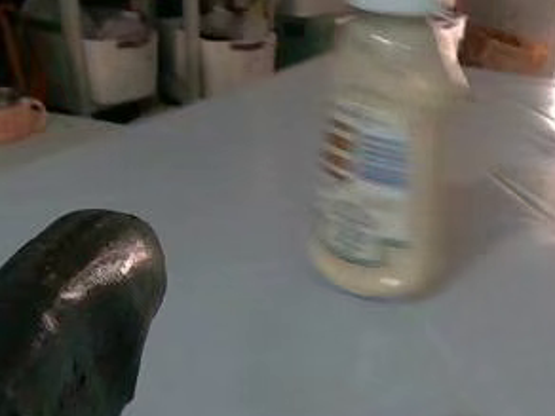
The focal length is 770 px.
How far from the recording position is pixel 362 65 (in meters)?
0.28

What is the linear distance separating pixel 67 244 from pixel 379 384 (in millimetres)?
191

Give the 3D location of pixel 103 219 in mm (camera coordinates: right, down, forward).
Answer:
(-22, 1, 100)

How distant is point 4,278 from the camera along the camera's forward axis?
86mm

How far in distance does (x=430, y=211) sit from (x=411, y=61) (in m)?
0.06

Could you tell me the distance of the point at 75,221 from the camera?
3.89 inches

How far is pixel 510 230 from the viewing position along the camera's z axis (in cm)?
38.8

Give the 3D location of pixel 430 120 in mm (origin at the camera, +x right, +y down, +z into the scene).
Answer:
(56, -32, 274)

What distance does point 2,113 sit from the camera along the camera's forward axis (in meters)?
1.27

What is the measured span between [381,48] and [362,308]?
0.341 feet

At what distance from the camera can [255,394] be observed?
258mm

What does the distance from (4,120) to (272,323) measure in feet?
3.55

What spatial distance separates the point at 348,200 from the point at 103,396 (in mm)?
222

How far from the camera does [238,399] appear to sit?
0.26 meters

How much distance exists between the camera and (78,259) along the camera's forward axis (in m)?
0.09

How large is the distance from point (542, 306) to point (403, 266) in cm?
6.7

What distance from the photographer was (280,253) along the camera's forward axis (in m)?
0.35

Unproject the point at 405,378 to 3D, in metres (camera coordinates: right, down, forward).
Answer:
(0.045, 0.060, 0.266)
